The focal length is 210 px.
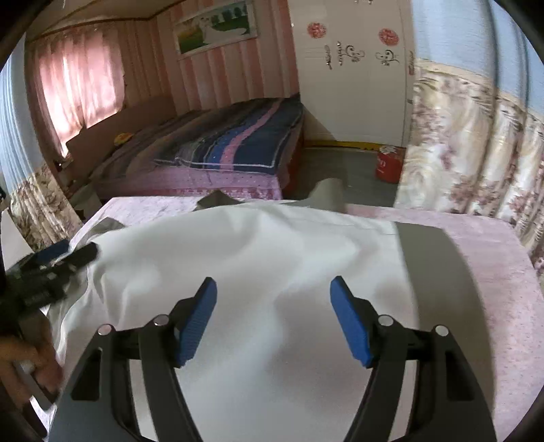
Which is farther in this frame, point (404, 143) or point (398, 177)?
point (404, 143)

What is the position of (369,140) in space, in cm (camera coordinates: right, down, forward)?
(113.6, -96.3, 213.6)

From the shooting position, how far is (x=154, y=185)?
1409mm

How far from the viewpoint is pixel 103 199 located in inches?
68.34

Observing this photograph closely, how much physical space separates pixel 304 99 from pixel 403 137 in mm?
1238

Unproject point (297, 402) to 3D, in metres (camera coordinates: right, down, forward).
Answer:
(0.017, 0.120, 0.101)

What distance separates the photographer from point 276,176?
1121mm

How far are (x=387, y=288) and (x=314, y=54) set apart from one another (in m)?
2.389

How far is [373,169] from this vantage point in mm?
1855

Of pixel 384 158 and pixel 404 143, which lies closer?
pixel 384 158

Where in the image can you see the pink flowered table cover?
(483,258)

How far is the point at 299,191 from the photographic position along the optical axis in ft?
5.483

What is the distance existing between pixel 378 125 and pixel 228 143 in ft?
5.823

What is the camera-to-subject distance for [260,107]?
2.077 m

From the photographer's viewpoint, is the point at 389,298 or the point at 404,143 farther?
the point at 404,143

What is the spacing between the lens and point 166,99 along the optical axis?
2743 mm

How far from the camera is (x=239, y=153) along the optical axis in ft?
3.747

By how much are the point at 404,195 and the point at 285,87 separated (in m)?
2.769
